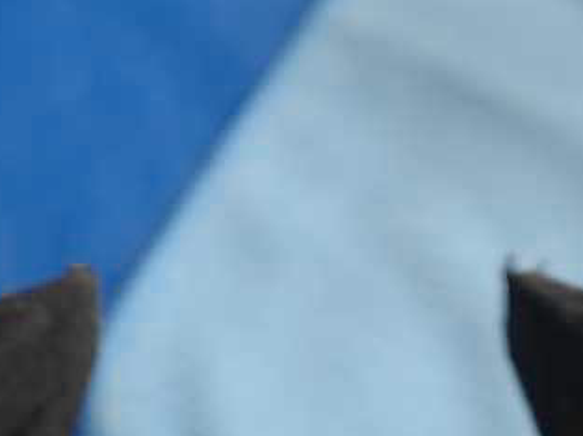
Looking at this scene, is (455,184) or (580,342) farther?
(455,184)

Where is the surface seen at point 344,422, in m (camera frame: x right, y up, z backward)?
(0.013, -0.049, -0.282)

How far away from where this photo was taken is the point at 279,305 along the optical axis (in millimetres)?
297

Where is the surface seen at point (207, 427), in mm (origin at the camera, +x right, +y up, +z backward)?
(-20, -50, -278)

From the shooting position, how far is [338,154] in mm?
321

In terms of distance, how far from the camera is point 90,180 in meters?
0.312

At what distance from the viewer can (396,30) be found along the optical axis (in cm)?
34.4

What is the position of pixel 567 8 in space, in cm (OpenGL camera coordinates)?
(8.1, 6.2, -35.4)

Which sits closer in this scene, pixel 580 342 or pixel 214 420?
pixel 580 342

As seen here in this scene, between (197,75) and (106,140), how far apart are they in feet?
0.109

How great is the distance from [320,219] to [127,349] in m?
0.062

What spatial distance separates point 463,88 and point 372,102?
0.027 m

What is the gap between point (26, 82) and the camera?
32.6cm

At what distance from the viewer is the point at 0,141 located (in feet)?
1.035

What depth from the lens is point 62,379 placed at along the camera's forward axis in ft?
0.447

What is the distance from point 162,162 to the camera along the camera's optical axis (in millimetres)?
316

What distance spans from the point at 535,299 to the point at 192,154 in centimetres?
18.6

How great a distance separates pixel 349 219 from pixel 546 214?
0.172 feet

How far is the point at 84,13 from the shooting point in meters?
0.341

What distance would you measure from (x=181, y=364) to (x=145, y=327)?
0.013 meters

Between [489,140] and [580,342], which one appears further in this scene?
[489,140]
